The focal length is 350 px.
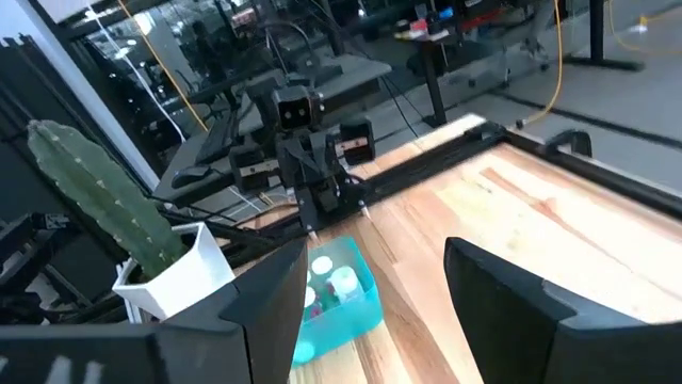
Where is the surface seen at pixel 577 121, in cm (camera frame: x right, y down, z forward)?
(144.4, -44.6, 215.8)

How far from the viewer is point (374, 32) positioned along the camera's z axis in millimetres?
3307

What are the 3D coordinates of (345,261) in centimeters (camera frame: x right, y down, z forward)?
(-0.3, 9.9, 49.1)

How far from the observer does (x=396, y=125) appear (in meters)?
3.09

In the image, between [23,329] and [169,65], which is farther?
[169,65]

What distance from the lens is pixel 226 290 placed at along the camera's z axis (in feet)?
0.23

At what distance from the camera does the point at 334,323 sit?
400 millimetres

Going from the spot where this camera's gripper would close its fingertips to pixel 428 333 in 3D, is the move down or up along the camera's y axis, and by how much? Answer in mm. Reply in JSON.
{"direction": "down", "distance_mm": 143}

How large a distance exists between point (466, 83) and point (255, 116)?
9.365ft

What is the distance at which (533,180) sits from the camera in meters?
0.55

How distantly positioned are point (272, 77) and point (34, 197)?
2.71 metres

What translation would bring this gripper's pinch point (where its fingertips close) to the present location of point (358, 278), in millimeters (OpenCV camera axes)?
(3, 96, 344)

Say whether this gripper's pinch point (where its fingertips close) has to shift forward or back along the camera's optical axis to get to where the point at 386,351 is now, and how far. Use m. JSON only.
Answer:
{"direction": "forward", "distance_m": 0.285}

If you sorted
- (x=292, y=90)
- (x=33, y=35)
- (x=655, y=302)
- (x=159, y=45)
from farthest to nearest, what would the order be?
(x=159, y=45)
(x=33, y=35)
(x=292, y=90)
(x=655, y=302)

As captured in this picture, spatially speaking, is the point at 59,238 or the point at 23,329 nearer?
the point at 23,329

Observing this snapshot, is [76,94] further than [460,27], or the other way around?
[76,94]

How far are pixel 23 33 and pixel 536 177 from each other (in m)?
3.63

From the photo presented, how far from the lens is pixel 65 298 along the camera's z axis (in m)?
2.41

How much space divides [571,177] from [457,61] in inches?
134.89

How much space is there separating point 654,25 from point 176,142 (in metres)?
4.46

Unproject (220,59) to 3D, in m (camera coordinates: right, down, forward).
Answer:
(-1.232, -1.276, 3.305)

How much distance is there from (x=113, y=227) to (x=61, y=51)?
10.813 ft

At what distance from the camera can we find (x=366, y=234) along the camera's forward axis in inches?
23.24

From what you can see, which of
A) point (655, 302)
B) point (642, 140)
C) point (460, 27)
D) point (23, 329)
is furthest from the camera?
point (460, 27)

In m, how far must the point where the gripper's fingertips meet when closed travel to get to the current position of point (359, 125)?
0.37

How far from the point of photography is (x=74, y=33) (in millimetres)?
2914

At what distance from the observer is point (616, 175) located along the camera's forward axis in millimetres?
475
